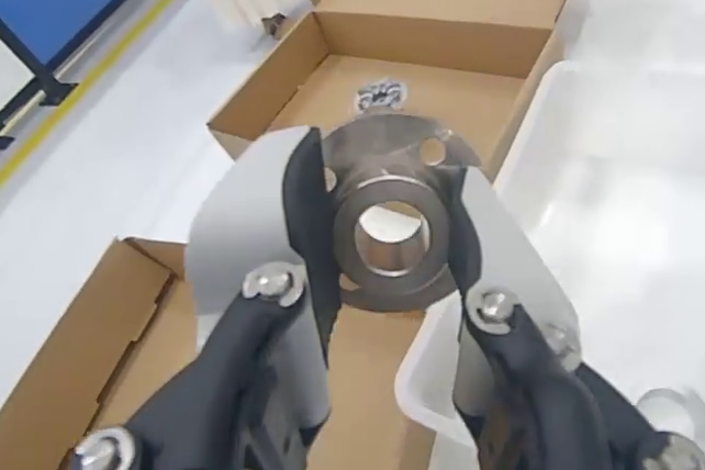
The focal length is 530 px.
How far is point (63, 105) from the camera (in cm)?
186.3
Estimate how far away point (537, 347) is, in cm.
8.3
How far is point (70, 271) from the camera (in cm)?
134.6
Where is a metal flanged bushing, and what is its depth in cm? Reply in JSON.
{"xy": [390, 163], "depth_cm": 13.7}
